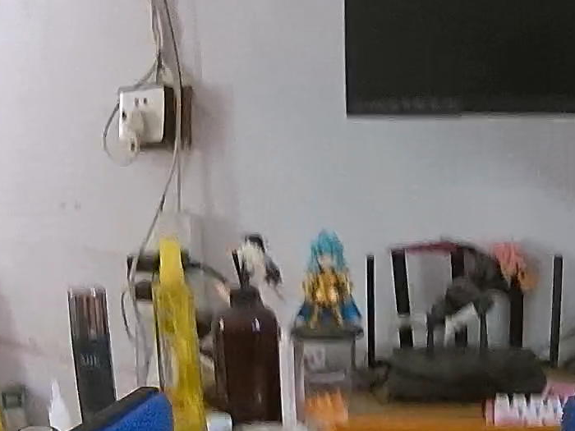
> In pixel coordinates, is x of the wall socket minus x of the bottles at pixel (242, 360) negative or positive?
Negative
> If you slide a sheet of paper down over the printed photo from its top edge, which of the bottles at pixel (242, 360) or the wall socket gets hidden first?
The wall socket
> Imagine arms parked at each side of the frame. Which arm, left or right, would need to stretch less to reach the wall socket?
Left
